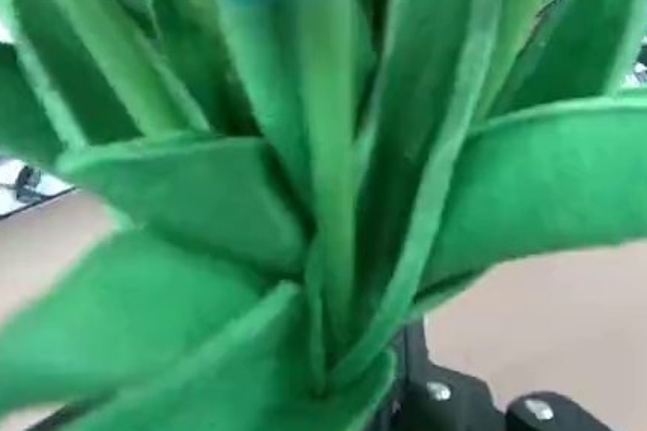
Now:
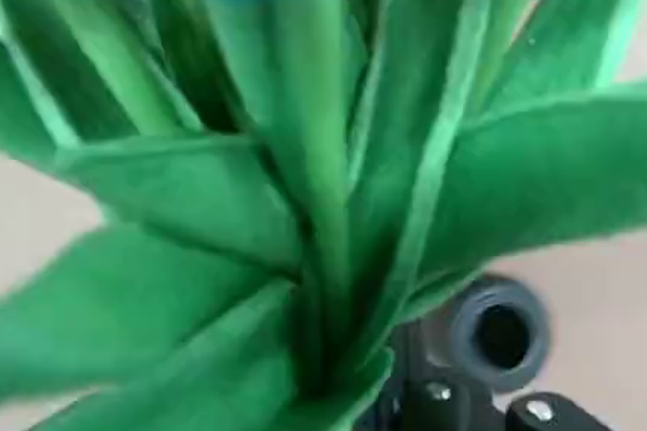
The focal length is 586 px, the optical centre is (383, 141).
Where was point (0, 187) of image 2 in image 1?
out of view
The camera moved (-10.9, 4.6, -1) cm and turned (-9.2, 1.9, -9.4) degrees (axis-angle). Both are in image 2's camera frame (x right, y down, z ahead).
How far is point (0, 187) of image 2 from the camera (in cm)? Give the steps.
Same point in image 1: out of view, so can't triangulate
Estimated depth ≈ 60.4 cm
